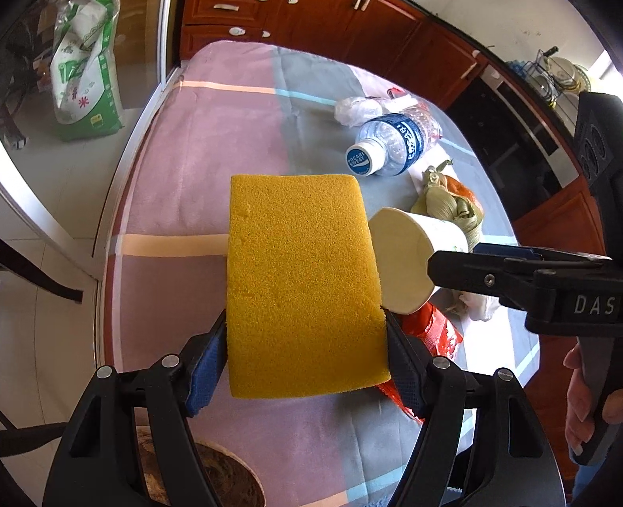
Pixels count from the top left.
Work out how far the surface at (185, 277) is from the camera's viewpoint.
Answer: The estimated depth of the surface at (185, 277) from the camera is 0.141 metres.
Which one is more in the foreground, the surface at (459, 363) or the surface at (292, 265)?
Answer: From the camera's viewpoint, the closer of the surface at (459, 363) and the surface at (292, 265) is the surface at (292, 265).
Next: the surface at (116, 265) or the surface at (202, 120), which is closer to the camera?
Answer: Of the two, the surface at (116, 265) and the surface at (202, 120), the one nearest the camera is the surface at (116, 265).
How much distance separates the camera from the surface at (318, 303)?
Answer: The range from the camera to the surface at (318, 303) is 0.101 metres.
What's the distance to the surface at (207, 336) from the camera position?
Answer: From the viewpoint of this photo, the surface at (207, 336) is 0.087 metres away.
